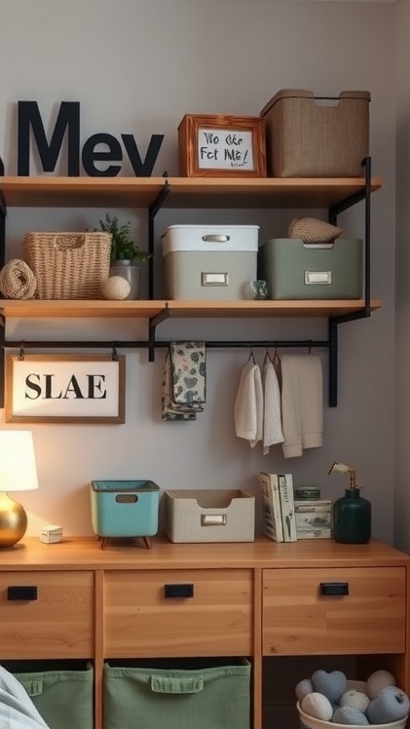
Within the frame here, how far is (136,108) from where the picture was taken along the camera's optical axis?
3.63m

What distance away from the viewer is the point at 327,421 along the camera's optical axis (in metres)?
3.72

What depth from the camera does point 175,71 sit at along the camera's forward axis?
366cm

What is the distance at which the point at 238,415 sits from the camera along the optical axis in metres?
3.57

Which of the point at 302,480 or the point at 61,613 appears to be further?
the point at 302,480

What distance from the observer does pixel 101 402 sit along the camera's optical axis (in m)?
3.58

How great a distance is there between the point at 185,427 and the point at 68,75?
1235mm

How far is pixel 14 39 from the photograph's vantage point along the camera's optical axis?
142 inches

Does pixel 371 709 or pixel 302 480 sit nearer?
pixel 371 709

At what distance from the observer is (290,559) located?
3.18 m

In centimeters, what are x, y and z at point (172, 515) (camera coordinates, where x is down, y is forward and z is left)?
(47, 338, 10)

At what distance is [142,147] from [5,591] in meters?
1.52

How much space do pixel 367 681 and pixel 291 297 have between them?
1225 mm

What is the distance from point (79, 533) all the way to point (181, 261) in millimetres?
985

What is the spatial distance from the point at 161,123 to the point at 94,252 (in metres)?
0.61

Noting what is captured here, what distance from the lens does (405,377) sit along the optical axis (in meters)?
3.63

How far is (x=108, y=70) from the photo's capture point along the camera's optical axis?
3632mm

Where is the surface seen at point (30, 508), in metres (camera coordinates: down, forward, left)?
(0.48, 3.58, 0.58)

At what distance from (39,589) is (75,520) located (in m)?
0.50

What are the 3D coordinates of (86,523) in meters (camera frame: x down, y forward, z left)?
(0.53, 3.59, 0.40)
